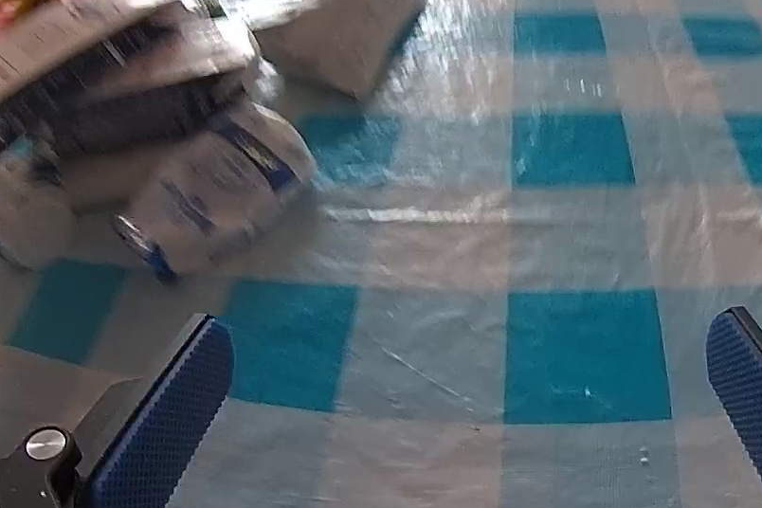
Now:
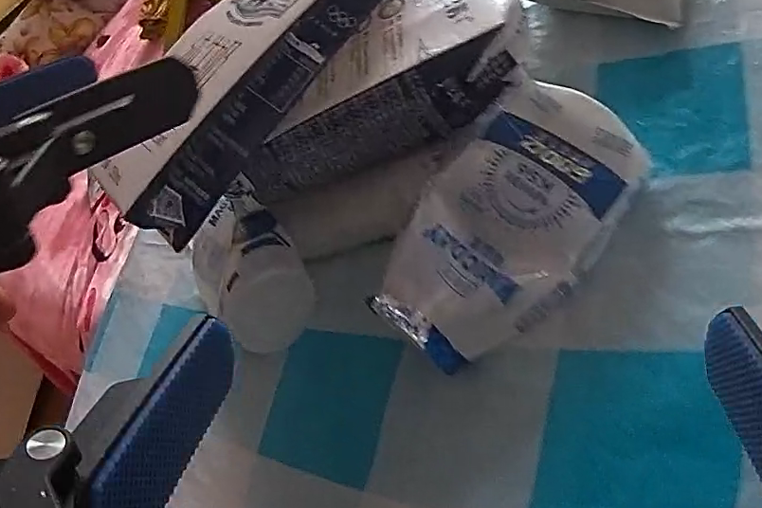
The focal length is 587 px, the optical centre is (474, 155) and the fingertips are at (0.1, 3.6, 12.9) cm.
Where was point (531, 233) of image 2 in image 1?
[229, 195]
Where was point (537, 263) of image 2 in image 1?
[230, 216]
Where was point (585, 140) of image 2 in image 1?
[277, 148]
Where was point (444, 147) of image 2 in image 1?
[186, 139]
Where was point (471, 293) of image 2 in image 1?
[184, 226]
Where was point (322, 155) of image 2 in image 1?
[106, 126]
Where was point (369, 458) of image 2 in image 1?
[91, 344]
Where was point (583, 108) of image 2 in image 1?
[280, 128]
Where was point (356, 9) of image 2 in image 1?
[153, 36]
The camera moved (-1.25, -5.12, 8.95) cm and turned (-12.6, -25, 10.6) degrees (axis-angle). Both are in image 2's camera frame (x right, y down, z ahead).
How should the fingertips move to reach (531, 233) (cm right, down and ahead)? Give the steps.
In image 1: (229, 195)
Lens distortion: significant, but it mostly cancels in the depth
Corrected for the turn = (229, 195) rotated by (12.6, 25, -10.6) degrees = (496, 84)
Shift in y = 84 - 233 = -149 px
Pixels from centre = 84 - 155 = -71 px
Depth = (focal length * move down - pixels from centre * move ahead) / shift = (587 * (-5.12) - (-71) * 8.95) / (-149) = (-3005.44 - (-635.45)) / (-149) = -2369.99 / (-149) = 15.9 cm
Right of the camera = (x - centre x) * depth / focal length = (531 - 474) * 15.9 / 587 = 1.5 cm
Down from the camera = (y - centre y) * depth / focal length = (233 - 155) * 15.9 / 587 = 2.1 cm
From the fingertips = (right, down, depth) - fingertips = (1.5, 2.1, 15.9) - (0.1, 3.6, 12.9) = (1.4, -1.5, 3.0) cm
If I closed now, would that point be between the fingertips? no
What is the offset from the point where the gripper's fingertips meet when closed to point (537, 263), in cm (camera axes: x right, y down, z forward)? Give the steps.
In image 1: (230, 216)
Lens distortion: significant, but it mostly cancels in the depth
Corrected for the turn = (230, 216) rotated by (12.6, 25, -10.6) degrees = (501, 103)
Shift in y = 103 - 263 = -160 px
Pixels from centre = 103 - 155 = -52 px
Depth = (focal length * move down - pixels from centre * move ahead) / shift = (587 * (-5.12) - (-52) * 8.95) / (-160) = (-3005.44 - (-465.4)) / (-160) = -2540.04 / (-160) = 15.9 cm
Right of the camera = (x - centre x) * depth / focal length = (537 - 474) * 15.9 / 587 = 1.7 cm
Down from the camera = (y - centre y) * depth / focal length = (263 - 155) * 15.9 / 587 = 2.9 cm
From the fingertips = (right, down, depth) - fingertips = (1.7, 2.9, 15.9) - (0.1, 3.6, 12.9) = (1.6, -0.7, 3.0) cm
If I closed now, would that point be between the fingertips? no
